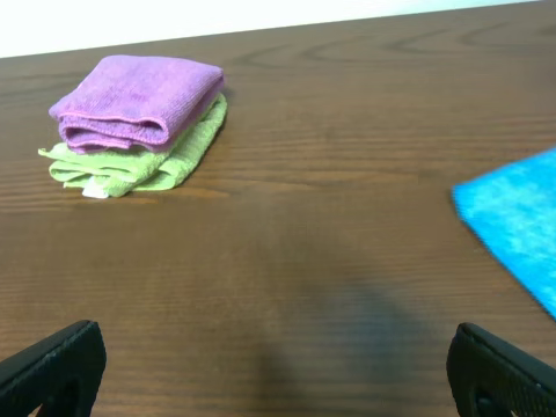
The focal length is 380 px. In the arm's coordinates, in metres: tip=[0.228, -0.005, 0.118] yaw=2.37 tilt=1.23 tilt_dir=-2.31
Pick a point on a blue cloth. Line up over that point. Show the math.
Blue cloth: at (551, 209)
Going straight down, the gripper lands: below the picture
Offset right in the picture ≈ 0.197 m
Offset up in the picture ≈ 0.148 m
Picture right, in the arm's axes = (cos(yaw), sin(yaw)) = (cos(2.37), sin(2.37)) = (-0.717, 0.697)
Picture up, in the arm's axes = (-sin(yaw), cos(yaw)) = (-0.697, -0.717)
Move = offset right · picture right + offset up · picture up = 0.197 · (-0.717, 0.697) + 0.148 · (-0.697, -0.717) = (-0.244, 0.031) m
Target = tip + move = (0.228, -0.005) + (-0.244, 0.031) = (-0.016, 0.026) m
Distance to move = √((-0.244)² + 0.031²) = 0.246 m
Lined up before the move (within 0.02 m)? 0.246 ≥ 0.02, so no
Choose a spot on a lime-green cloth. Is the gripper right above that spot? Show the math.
Lime-green cloth: at (122, 169)
Going straight down, the gripper lands: below the picture
Offset right in the picture ≈ -0.132 m
Offset up in the picture ≈ 0.196 m
Picture right, in the arm's axes = (cos(yaw), sin(yaw)) = (cos(2.37), sin(2.37)) = (-0.717, 0.697)
Picture up, in the arm's axes = (-sin(yaw), cos(yaw)) = (-0.697, -0.717)
Move = offset right · picture right + offset up · picture up = -0.132 · (-0.717, 0.697) + 0.196 · (-0.697, -0.717) = (-0.042, -0.233) m
Target = tip + move = (0.228, -0.005) + (-0.042, -0.233) = (0.186, -0.238) m
Distance to move = √((-0.042)² + (-0.233)²) = 0.237 m
Lined up (within 0.02 m)? 0.237 ≥ 0.02, so no
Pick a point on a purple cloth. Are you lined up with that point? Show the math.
Purple cloth: at (143, 96)
Going straight down, the gripper lands: below the picture
Offset right in the picture ≈ -0.112 m
Offset up in the picture ≈ 0.241 m
Picture right, in the arm's axes = (cos(yaw), sin(yaw)) = (cos(2.37), sin(2.37)) = (-0.717, 0.697)
Picture up, in the arm's axes = (-sin(yaw), cos(yaw)) = (-0.697, -0.717)
Move = offset right · picture right + offset up · picture up = -0.112 · (-0.717, 0.697) + 0.241 · (-0.697, -0.717) = (-0.088, -0.251) m
Target = tip + move = (0.228, -0.005) + (-0.088, -0.251) = (0.140, -0.256) m
Distance to move = √((-0.088)² + (-0.251)²) = 0.266 m
Lined up (within 0.02 m)? 0.266 ≥ 0.02, so no
